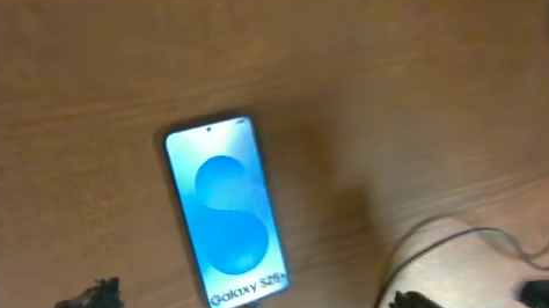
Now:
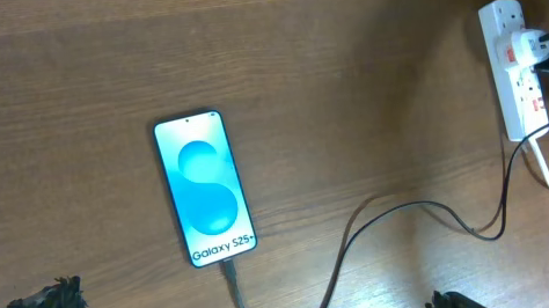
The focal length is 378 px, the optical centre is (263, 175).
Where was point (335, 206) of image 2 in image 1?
[380, 233]
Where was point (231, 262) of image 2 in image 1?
[257, 305]
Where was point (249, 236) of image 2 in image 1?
[280, 275]
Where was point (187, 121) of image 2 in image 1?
[208, 129]
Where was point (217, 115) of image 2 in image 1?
[247, 121]
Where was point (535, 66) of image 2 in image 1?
out of view
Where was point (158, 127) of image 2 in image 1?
[170, 138]
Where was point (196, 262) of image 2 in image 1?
[215, 307]
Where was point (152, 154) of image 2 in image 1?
[162, 172]
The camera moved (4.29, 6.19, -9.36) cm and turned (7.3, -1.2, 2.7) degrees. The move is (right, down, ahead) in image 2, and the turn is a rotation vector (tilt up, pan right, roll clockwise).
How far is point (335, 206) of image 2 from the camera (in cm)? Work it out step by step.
Same point in image 1: (380, 233)
Lens distortion: small
With the camera's turn undone = (380, 233) rotated by (-7.3, 1.2, -2.7) degrees = (396, 278)
Shift in y = 278 - 206 = 72 px
Pixels from centre = 278 - 175 = 103 px
Depth = (focal length * move down - pixels from centre * move ahead) / shift = (378 * 6.19 - 103 * (-9.36)) / 72 = (2339.82 - (-964.08)) / 72 = 3303.9 / 72 = 45.9 cm
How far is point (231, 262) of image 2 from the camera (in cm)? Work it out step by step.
Same point in image 1: (257, 305)
Lens distortion: small
With the camera's turn undone = (257, 305) rotated by (-7.3, 1.2, -2.7) degrees = (272, 362)
Shift in y = 362 - 262 = 100 px
Pixels from centre = 362 - 175 = 187 px
Depth = (focal length * move down - pixels from centre * move ahead) / shift = (378 * 6.19 - 187 * (-9.36)) / 100 = (2339.82 - (-1750.32)) / 100 = 4090.14 / 100 = 40.9 cm
